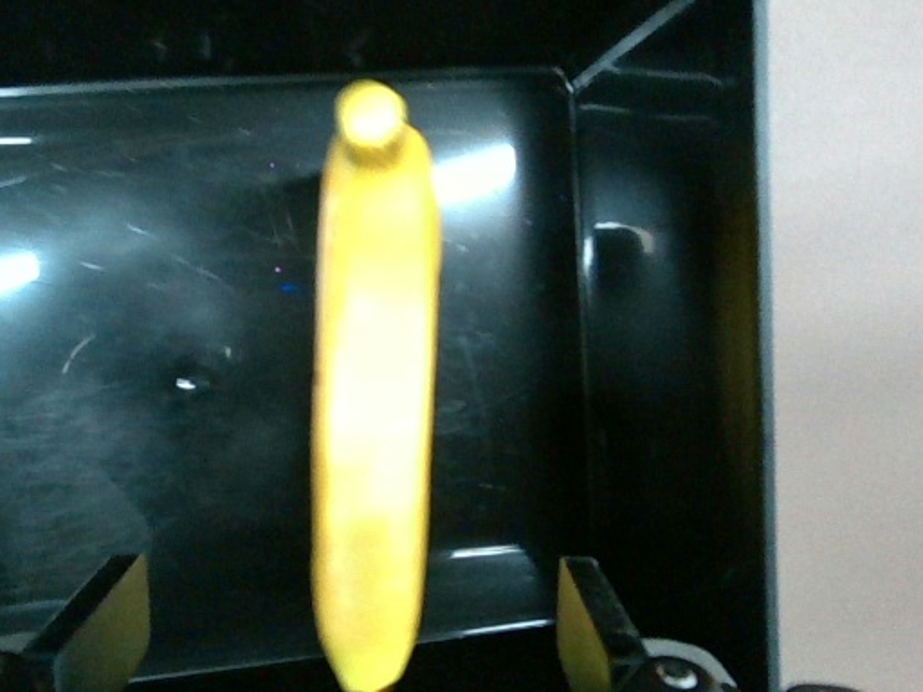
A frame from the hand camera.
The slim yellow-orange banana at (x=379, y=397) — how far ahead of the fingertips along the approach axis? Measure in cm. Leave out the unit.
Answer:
6.4
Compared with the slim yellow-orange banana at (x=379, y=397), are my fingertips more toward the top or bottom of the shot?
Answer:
bottom
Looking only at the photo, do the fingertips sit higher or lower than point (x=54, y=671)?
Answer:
higher
